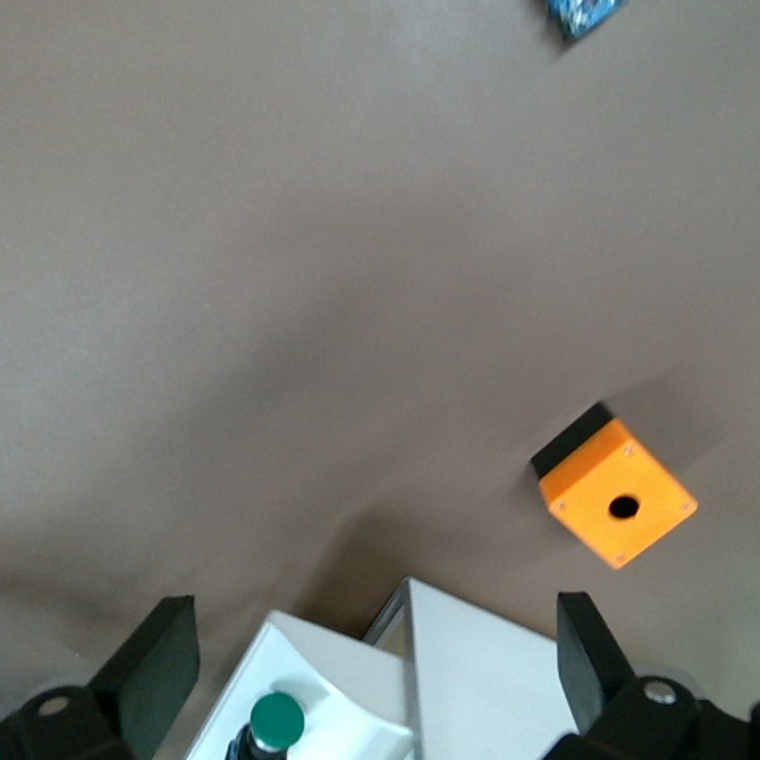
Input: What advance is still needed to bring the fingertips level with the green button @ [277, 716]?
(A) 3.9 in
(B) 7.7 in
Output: B
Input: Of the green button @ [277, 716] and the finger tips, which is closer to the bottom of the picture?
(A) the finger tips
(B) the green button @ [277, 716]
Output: B
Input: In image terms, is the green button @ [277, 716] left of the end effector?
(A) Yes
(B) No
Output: A
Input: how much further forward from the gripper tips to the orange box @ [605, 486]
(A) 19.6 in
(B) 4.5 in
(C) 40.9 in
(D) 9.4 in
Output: D
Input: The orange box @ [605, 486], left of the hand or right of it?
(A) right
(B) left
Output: A
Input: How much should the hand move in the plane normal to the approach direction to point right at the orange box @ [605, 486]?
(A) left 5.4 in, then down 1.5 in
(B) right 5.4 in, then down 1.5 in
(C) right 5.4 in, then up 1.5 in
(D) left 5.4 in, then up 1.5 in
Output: B
